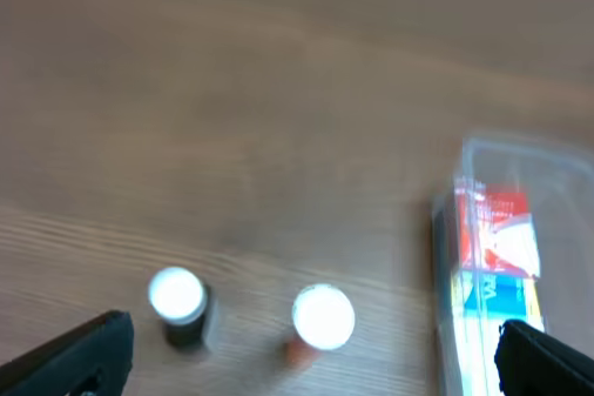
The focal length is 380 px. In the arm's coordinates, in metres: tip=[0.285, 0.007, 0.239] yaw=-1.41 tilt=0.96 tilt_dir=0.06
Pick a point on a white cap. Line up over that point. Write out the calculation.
White cap: pixel (324, 310)
Spot straight below the gripper: (268, 382)
Error right in the picture ≈ 0.024 m
Error up in the picture ≈ 0.032 m
Picture right, in the arm's axes = (cos(yaw), sin(yaw)) = (cos(-1.41), sin(-1.41)) = (0.160, -0.987)
Picture up, in the arm's axes = (-sin(yaw), cos(yaw)) = (0.987, 0.160)
Move = error right × picture right + error up × picture up = 0.024 × (0.160, -0.987) + 0.032 × (0.987, 0.160) = (0.035, -0.019) m
Goal = tip + move = (0.285, 0.007) + (0.035, -0.019) = (0.320, -0.012) m
Length of the move = √(0.035² + (-0.019)²) = 0.040 m
Lined up before the move (within 0.02 m)? 0.040 ≥ 0.02, so no
